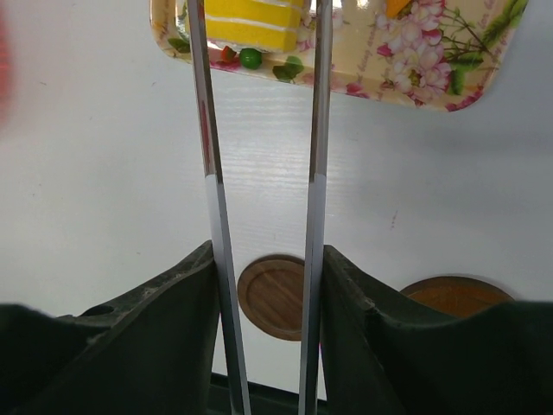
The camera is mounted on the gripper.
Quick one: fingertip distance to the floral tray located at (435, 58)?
15.1 centimetres
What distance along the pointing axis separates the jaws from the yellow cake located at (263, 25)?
11.9 centimetres
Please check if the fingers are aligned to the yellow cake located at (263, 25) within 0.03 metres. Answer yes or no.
No
